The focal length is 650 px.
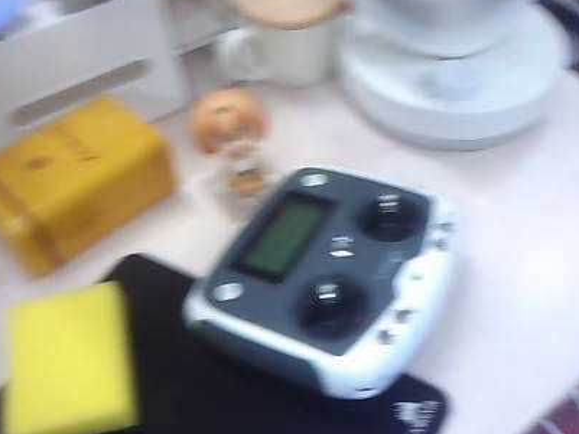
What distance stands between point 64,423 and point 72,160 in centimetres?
19.8

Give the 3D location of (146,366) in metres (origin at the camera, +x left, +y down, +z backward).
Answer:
(0.097, 0.103, -0.457)

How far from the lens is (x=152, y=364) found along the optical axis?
18.00 inches

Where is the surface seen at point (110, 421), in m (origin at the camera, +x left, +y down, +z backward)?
(0.109, 0.126, -0.411)

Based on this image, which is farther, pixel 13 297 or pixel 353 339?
pixel 13 297

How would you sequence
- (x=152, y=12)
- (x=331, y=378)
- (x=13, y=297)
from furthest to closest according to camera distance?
(x=152, y=12) > (x=13, y=297) > (x=331, y=378)

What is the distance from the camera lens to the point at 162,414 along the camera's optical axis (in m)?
0.43

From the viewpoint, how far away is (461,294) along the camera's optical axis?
478mm

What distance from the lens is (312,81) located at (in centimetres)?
64.5

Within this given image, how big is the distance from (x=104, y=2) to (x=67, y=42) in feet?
0.14

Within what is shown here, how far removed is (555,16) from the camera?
6.713 feet

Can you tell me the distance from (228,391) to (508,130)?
32.6 centimetres

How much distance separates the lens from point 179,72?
24.08 inches

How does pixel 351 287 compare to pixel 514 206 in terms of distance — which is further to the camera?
pixel 514 206

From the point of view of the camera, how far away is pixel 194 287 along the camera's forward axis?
1.635 feet

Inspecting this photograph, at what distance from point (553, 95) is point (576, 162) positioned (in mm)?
91

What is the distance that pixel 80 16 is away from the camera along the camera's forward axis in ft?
1.73

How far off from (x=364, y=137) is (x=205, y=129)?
16.5cm

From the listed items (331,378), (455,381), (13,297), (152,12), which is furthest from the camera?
(152,12)

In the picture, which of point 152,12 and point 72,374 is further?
point 152,12

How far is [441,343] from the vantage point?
0.45 m

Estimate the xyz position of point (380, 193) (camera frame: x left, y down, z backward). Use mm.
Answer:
(-67, -17, -480)

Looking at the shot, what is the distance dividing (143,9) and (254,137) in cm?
14.4
